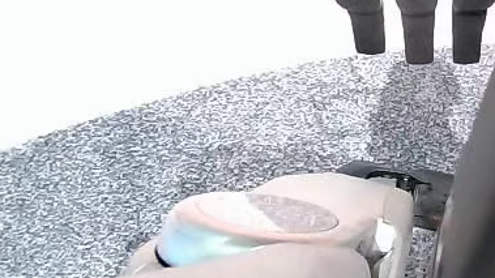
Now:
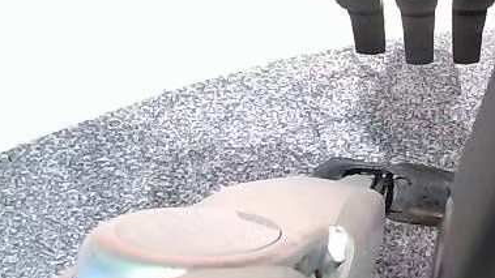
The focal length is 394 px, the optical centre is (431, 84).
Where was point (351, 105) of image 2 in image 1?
[376, 110]
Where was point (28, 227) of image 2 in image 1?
[58, 211]
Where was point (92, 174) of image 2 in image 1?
[124, 162]
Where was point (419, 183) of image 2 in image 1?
[440, 189]
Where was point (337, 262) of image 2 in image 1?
[383, 252]
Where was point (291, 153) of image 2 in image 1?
[316, 153]
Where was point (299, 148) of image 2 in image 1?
[324, 148]
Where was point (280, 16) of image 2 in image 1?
[312, 20]
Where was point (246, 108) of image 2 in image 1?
[275, 107]
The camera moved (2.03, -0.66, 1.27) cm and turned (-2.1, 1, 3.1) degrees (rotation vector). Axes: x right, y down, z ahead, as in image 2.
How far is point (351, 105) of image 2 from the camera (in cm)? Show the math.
In image 1: (376, 110)
Lens distortion: small
Without the rotation = (376, 110) rotated by (2.1, -1, -3.1) degrees = (370, 99)
Parallax in x = 370 - 351 = 19 px
Pixels from centre = 370 - 431 = -61 px
Depth = (focal length · move right - pixels from centre · move ahead) / parallax = (394 · 2.03 - (-61) · 1.27) / 19 = (799.82 - (-77.47)) / 19 = 877.29 / 19 = 46.2 cm
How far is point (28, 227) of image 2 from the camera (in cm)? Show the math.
In image 1: (58, 211)
Lens distortion: too large to triangulate
Depth by eye ≈ 38.7 cm
